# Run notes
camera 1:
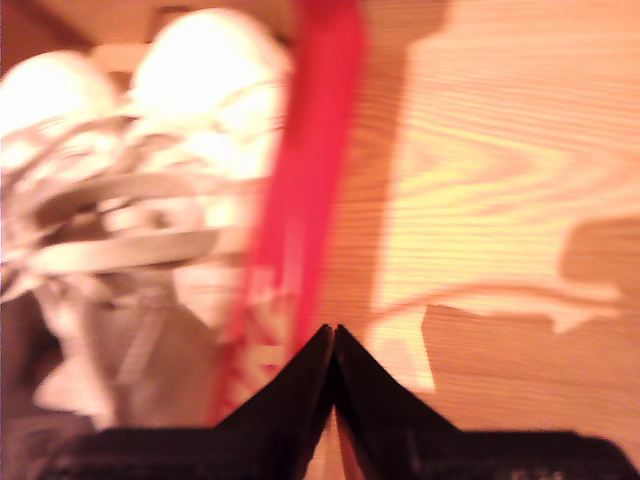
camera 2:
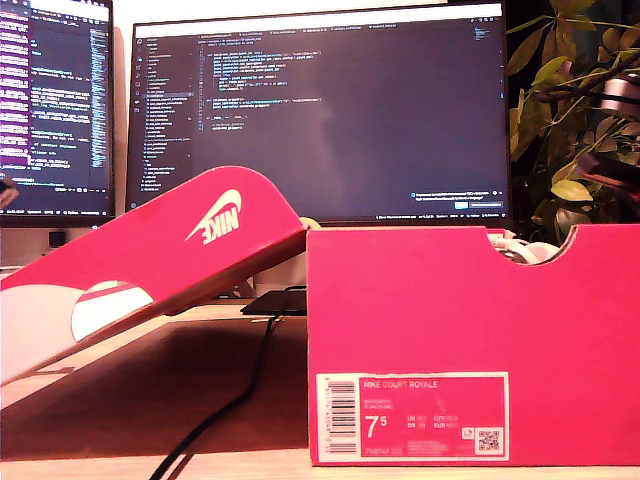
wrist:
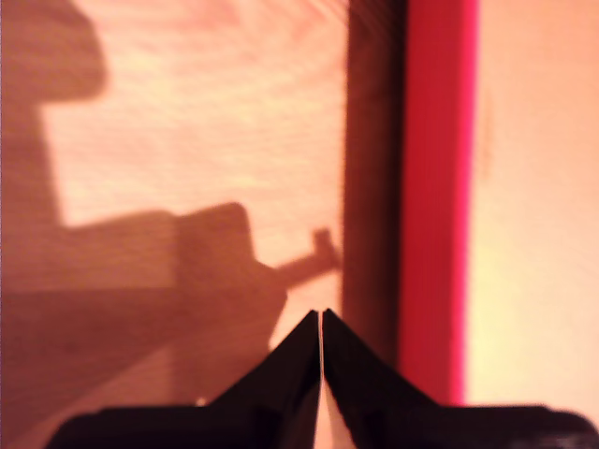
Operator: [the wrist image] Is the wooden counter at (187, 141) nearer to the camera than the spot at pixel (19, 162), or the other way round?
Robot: The spot at pixel (19, 162) is nearer.
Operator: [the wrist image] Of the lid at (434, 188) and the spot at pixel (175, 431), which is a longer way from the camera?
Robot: It would be the lid at (434, 188).
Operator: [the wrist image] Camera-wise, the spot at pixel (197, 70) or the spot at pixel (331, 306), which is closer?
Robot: Closer: the spot at pixel (197, 70)
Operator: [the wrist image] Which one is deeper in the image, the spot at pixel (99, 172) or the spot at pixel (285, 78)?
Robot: I'd go with the spot at pixel (285, 78).
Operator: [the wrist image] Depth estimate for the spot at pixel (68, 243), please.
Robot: The spot at pixel (68, 243) sits about 11.9 centimetres away.
